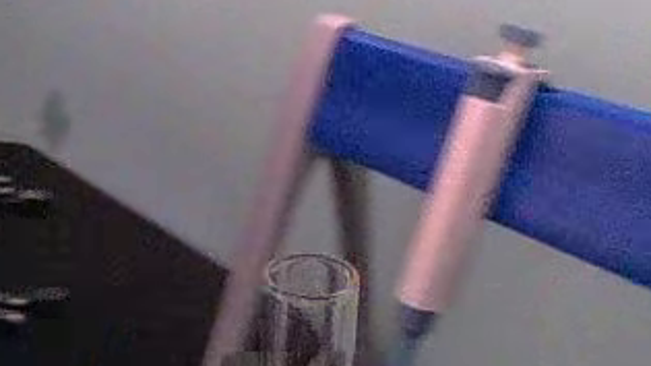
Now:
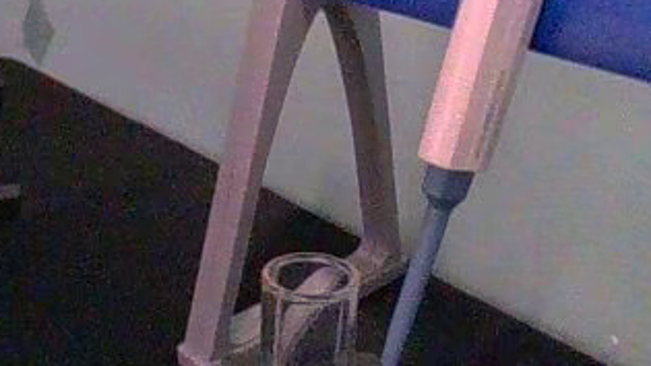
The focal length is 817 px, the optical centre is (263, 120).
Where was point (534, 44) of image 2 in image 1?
[490, 215]
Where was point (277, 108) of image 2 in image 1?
[282, 238]
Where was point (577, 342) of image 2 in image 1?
out of view
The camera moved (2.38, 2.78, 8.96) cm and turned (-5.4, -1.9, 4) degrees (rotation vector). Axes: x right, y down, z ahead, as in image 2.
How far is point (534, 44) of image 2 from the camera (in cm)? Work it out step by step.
Match in image 1: (490, 215)
Lens distortion: small
Corrected for the turn = (490, 215) rotated by (5.4, 1.9, -4) degrees = (522, 121)
Disparity in y = 121 − 44 = 77 px
Pixels from centre = 121 − 120 = 1 px
Depth = (focal length × move down − pixels from centre × move ahead) / disparity = (817 × 2.78 − 1 × 8.96) / 77 = (2271.26 − 8.96) / 77 = 2262.3 / 77 = 29.4 cm
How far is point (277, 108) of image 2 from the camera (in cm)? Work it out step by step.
Match in image 1: (282, 238)
Lens distortion: small
Corrected for the turn = (282, 238) rotated by (5.4, 1.9, -4) degrees = (314, 158)
Disparity in y = 158 − 108 = 50 px
Pixels from centre = 158 − 120 = 38 px
Depth = (focal length × move down − pixels from centre × move ahead) / disparity = (817 × 2.78 − 38 × 8.96) / 50 = (2271.26 − 340.48) / 50 = 1930.78 / 50 = 38.6 cm
